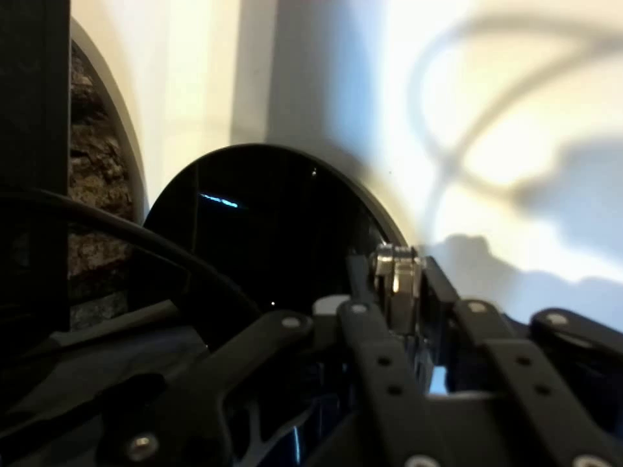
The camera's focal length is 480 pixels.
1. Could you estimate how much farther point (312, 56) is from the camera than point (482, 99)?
35 millimetres
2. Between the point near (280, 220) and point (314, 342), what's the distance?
129 millimetres
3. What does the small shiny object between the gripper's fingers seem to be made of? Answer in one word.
Metal
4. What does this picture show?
A black robotic gripper holds a small shiny metal object above a glossy black disc on a pale, brightly lit surface.
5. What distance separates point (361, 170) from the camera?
233 millimetres
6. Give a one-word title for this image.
Gripper
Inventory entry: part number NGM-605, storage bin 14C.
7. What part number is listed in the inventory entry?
NGM-605
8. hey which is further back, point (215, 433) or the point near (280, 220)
the point near (280, 220)
